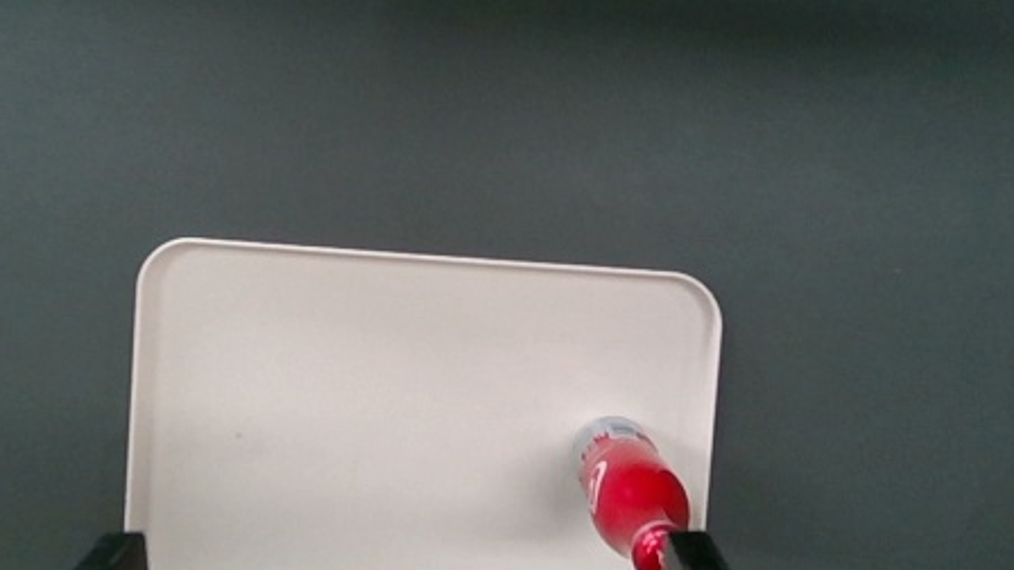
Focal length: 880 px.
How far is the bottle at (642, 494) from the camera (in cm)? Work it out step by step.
Real span: about 5.0 cm
Edges: (596, 527), (674, 472)
Span in pixels = sqrt((674 - 596)^2 + (527 - 472)^2) = 95 px
Depth = focal length * real span / span in pixels = 880 * 5.0 / 95 = 46.3 cm
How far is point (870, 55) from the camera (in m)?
0.57
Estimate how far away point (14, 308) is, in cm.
58.6
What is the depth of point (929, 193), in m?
0.57
